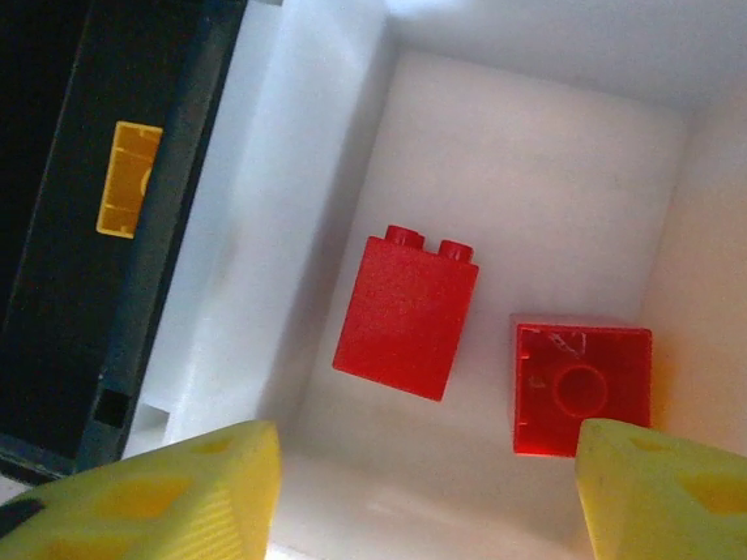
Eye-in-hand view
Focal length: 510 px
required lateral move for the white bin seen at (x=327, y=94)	left
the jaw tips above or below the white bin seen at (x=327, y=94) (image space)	below
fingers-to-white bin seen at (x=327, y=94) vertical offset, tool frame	up 5.2 cm
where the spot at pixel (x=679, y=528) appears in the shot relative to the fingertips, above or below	below
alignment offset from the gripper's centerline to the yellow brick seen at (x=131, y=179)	left 8.2 cm and up 2.9 cm
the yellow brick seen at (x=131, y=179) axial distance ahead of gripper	6.8 cm
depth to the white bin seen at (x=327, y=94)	12.5 cm
